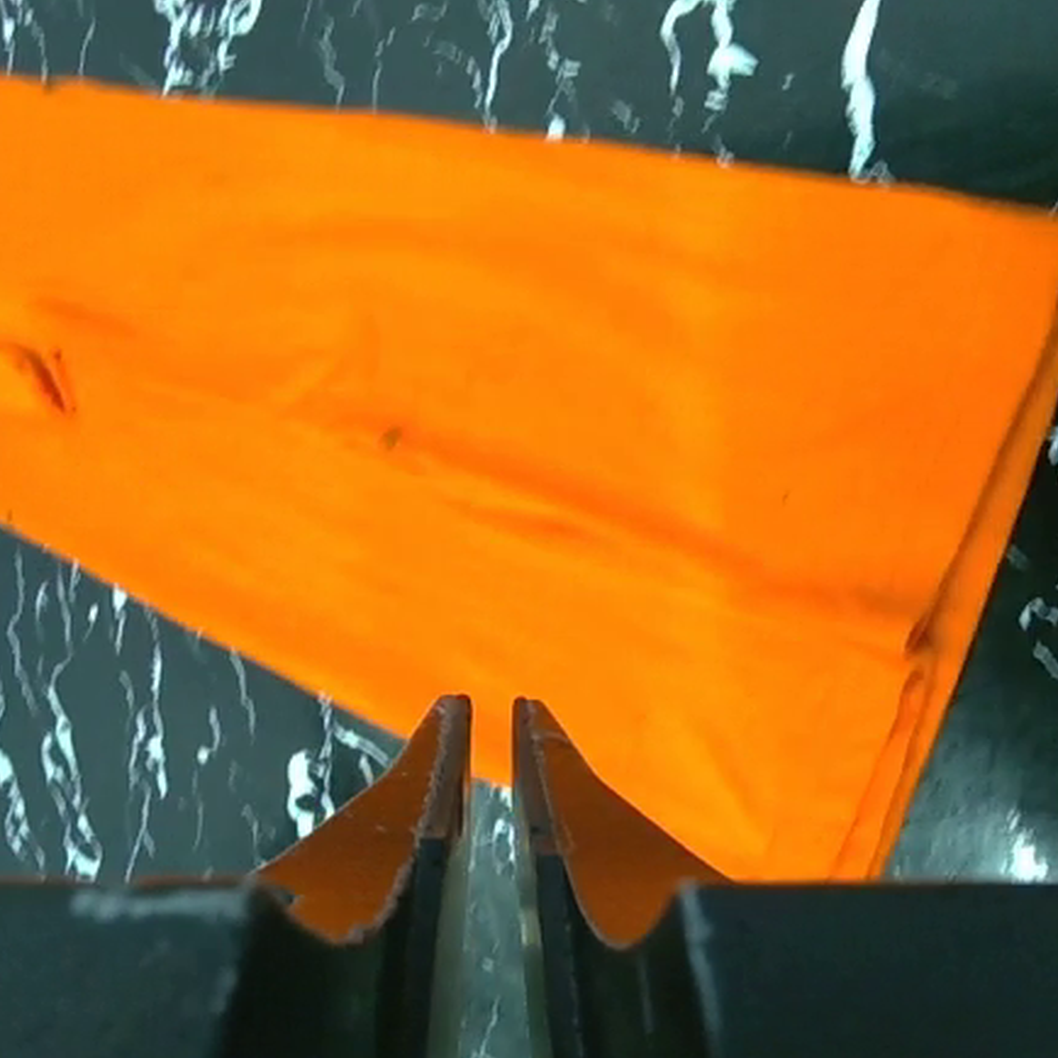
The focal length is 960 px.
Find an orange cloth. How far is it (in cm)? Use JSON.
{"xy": [649, 442], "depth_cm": 29.6}
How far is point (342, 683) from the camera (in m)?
0.371
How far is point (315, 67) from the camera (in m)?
0.348
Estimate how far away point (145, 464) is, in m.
0.409
